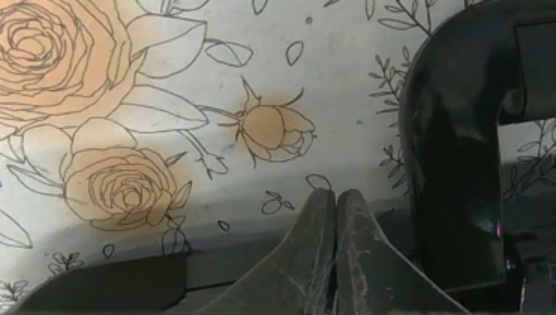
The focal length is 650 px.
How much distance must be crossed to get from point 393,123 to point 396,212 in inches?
1.18

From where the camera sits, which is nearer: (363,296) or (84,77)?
(363,296)

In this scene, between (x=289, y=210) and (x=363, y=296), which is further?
(x=289, y=210)

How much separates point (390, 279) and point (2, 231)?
11.0cm

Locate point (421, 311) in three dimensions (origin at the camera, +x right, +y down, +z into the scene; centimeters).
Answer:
(1.8, 1.9, 7.9)

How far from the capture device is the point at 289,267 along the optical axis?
0.097 meters

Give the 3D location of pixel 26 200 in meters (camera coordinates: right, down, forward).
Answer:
(-0.059, 0.010, 0.159)

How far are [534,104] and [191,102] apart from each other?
0.248 feet

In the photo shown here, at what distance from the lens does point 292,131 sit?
0.521ft

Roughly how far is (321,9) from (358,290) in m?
0.073

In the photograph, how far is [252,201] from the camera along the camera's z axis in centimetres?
17.1

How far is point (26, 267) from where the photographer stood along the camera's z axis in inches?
6.78

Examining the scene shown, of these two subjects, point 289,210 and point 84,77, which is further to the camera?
point 289,210

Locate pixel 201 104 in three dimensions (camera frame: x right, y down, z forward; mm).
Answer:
(-17, -12, 150)

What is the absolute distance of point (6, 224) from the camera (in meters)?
0.163

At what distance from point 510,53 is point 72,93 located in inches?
3.69

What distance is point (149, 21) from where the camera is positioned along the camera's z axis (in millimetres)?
136

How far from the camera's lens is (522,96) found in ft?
0.433

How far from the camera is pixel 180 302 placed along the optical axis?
0.500 ft

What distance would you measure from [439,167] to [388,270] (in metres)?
0.045

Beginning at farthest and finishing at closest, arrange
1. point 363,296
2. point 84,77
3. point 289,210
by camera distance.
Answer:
1. point 289,210
2. point 84,77
3. point 363,296

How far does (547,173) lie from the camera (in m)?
0.182

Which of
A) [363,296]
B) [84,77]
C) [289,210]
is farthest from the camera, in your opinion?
[289,210]
